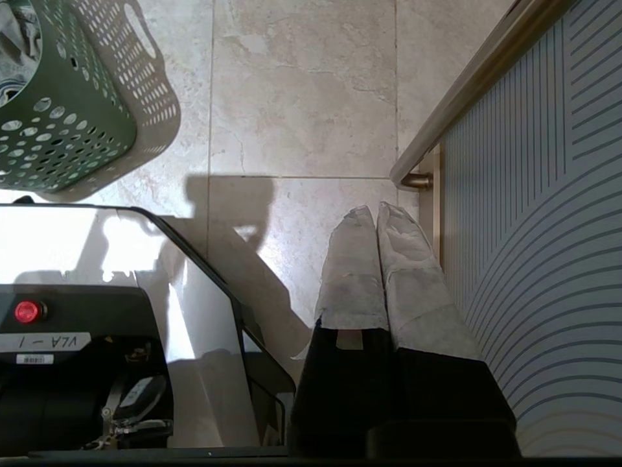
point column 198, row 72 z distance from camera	748 millimetres.
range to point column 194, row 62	749 millimetres.
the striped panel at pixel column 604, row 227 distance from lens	253 millimetres.
